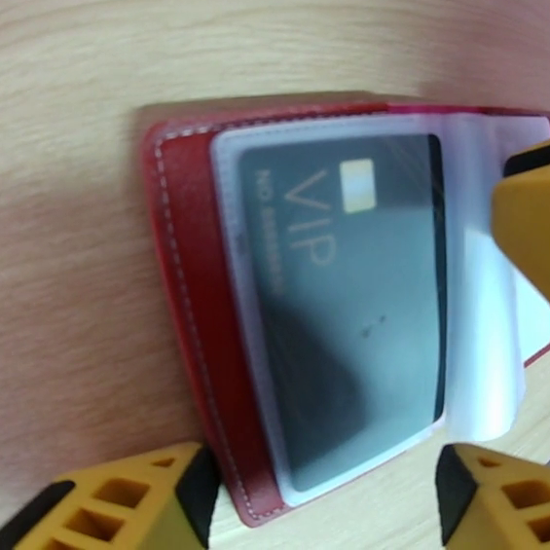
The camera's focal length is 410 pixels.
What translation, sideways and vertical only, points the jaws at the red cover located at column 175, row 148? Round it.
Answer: Left: 3 cm and up: 7 cm
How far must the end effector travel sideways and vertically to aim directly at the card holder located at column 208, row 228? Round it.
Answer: Left: 2 cm and up: 6 cm
